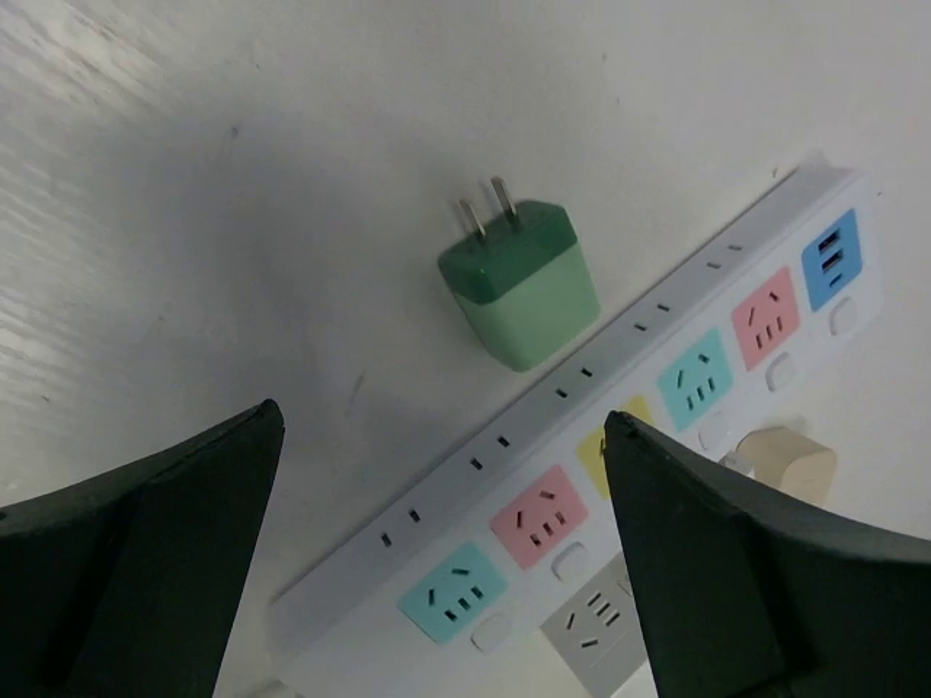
Does the white power strip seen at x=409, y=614 sit right of your fingertips? -> no
Hey, can you tell me whether the gripper is to the left of the green plug? -> yes
with the white power strip as reference, is the green plug up or down in the image -> up
